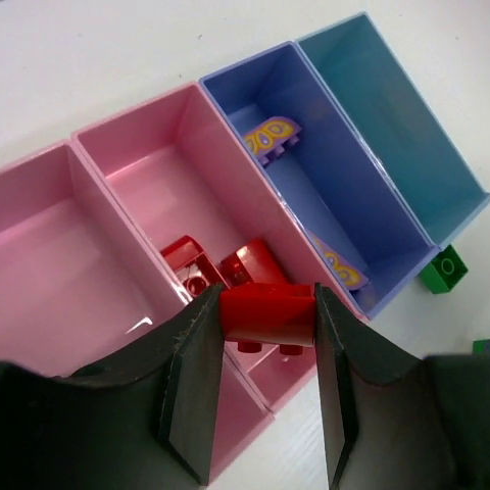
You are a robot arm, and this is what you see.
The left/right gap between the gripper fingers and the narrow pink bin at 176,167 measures 6.9 centimetres left.
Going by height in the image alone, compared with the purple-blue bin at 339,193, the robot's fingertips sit lower.
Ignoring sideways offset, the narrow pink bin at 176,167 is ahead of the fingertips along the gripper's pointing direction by 13.7 centimetres.
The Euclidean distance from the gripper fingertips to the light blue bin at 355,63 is 24.0 centimetres.
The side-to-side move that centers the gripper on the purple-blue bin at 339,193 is 4.7 centimetres right.
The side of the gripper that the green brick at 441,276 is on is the right.
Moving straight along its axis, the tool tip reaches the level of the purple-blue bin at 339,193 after 14.0 centimetres.
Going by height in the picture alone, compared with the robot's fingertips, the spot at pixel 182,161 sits higher.
